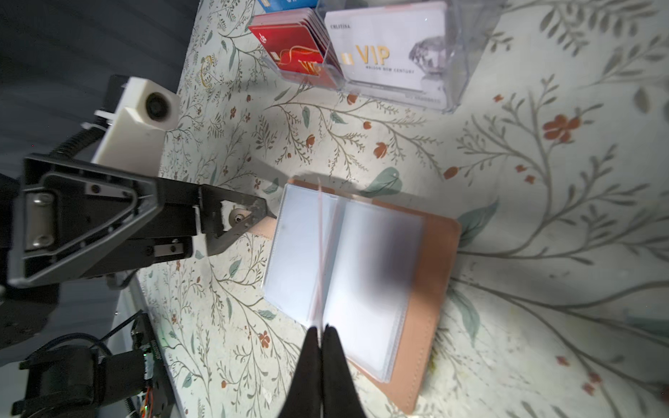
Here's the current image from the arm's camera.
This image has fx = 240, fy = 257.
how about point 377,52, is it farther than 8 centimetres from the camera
yes
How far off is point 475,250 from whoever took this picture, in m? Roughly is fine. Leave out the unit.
0.14
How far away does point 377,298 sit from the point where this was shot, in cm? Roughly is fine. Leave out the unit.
15
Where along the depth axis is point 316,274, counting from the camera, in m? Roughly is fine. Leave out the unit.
0.18
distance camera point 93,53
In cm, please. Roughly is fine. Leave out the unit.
43
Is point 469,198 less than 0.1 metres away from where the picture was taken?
no
